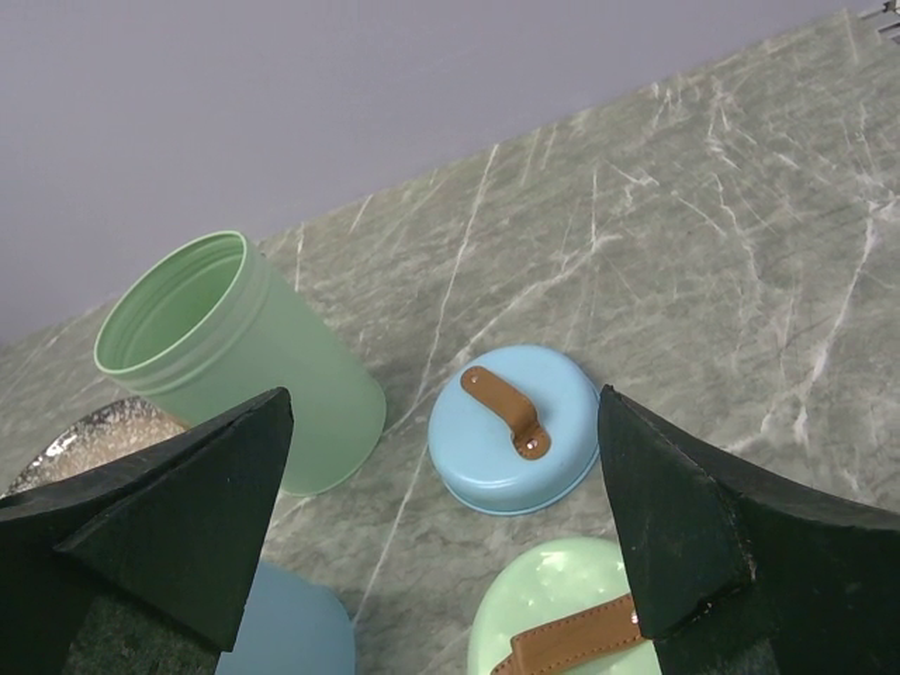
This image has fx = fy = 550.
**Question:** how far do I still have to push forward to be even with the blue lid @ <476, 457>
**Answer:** 0.069 meters

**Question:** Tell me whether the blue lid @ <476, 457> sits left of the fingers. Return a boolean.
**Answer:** false

